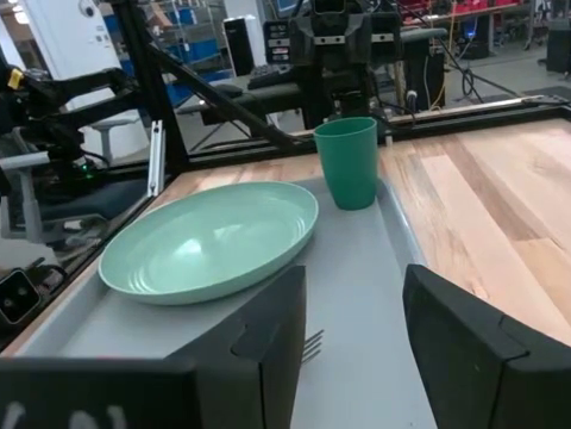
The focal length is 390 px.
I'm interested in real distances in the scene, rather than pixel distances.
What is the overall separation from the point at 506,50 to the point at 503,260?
18.913 ft

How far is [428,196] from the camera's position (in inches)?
19.24

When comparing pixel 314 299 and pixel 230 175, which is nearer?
pixel 314 299

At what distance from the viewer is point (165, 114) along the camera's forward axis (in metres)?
0.768

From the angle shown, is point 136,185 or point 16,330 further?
point 136,185

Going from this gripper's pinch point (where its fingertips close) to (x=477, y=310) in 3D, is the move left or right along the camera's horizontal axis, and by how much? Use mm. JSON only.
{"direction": "right", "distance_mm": 17}

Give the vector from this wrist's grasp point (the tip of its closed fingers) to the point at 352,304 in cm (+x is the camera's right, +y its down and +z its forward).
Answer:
(3.9, 5.9, 22.6)

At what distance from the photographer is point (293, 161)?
72.7cm

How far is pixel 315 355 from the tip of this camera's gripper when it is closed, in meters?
0.203

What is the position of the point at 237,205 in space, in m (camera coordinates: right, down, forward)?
(-0.069, -0.013, 0.573)

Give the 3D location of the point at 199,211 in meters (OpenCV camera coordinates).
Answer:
(-0.124, -0.004, 0.577)

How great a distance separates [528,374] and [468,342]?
0.050ft

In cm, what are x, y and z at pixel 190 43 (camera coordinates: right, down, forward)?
(-110.9, -202.7, 469.7)

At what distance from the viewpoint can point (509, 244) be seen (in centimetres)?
36.2

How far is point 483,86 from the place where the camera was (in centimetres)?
410.1

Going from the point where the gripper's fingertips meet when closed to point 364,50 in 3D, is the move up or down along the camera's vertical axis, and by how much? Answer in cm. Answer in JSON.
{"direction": "up", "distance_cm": 23.7}

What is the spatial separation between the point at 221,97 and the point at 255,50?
1.311 m

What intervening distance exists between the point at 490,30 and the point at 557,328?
18.049ft

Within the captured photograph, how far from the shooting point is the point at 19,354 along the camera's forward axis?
0.336m

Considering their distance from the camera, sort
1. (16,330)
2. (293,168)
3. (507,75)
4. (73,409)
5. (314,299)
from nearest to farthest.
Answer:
(73,409) → (314,299) → (16,330) → (293,168) → (507,75)

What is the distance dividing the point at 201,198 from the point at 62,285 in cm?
20.9

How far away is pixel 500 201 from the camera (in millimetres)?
437

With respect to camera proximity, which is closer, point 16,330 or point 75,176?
point 16,330

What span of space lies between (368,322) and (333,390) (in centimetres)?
6.8

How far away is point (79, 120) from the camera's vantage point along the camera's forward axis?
745mm

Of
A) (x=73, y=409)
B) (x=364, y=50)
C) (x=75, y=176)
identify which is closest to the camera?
(x=73, y=409)

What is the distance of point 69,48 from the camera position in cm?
357.8
